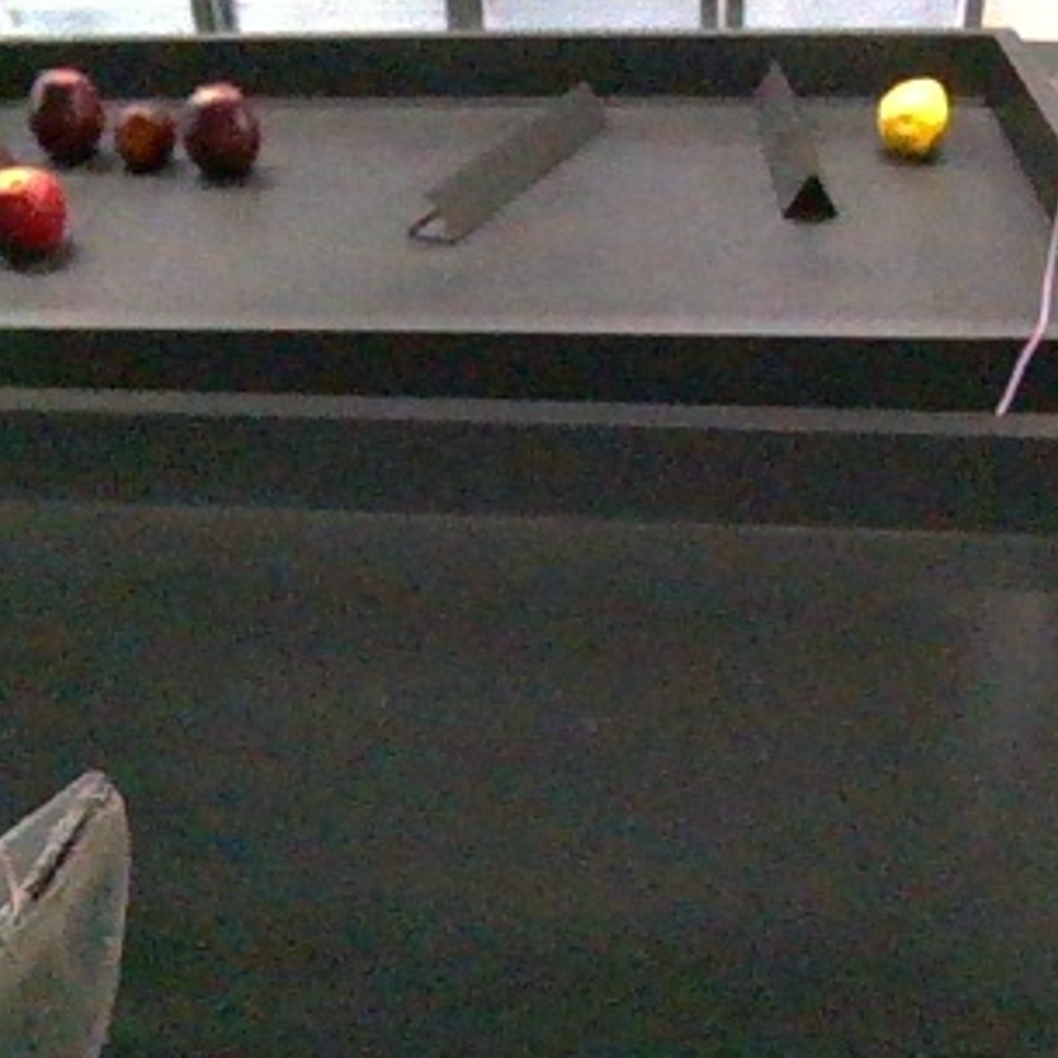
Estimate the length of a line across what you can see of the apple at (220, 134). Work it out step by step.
Actual span ≈ 9.0 cm
Edge pixels: (220, 84), (220, 178)
Span in the image = 178 - 84 = 94 px
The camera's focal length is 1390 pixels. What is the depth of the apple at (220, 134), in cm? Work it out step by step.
Distance from the camera = focal length * actual span / span in the image = 1390 * 9.0 / 94 = 133.1 cm
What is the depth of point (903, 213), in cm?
124.9
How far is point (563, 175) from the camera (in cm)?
134.4
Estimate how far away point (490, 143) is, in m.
1.42
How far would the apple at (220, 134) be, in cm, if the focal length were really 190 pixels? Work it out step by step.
Distance from the camera = focal length * actual span / span in the image = 190 * 9.0 / 94 = 18.2 cm
